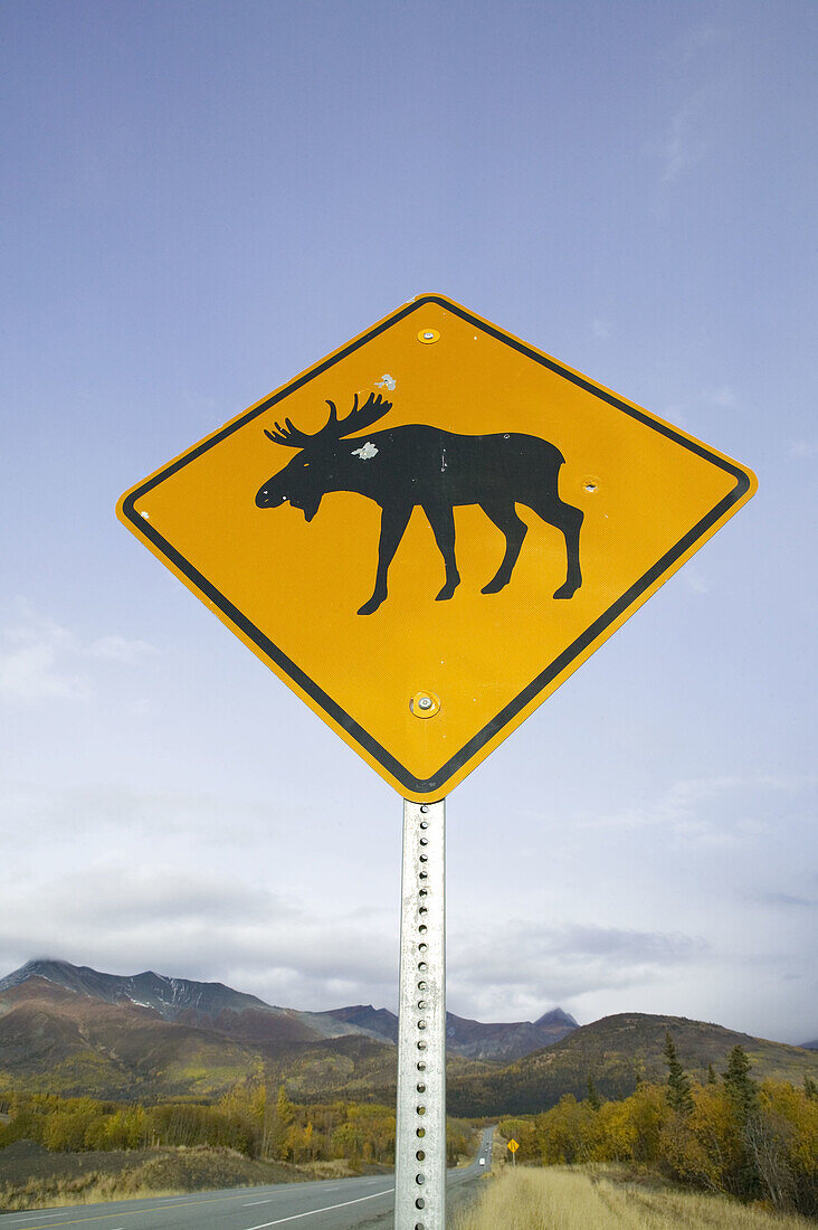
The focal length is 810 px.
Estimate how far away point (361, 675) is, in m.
1.118
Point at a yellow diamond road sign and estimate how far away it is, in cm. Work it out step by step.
Location: (434, 531)
Edge pixels: (168, 566), (753, 488)
Size in the image = sqrt((753 - 168)^2 + (566 - 488)^2) = 590 px
Actual size ≈ 90.0 cm
Distance from the camera = focal length * actual size / size in the image = 810 * 90.0 / 590 = 123.6 cm
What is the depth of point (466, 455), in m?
1.298
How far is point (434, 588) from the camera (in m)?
1.166
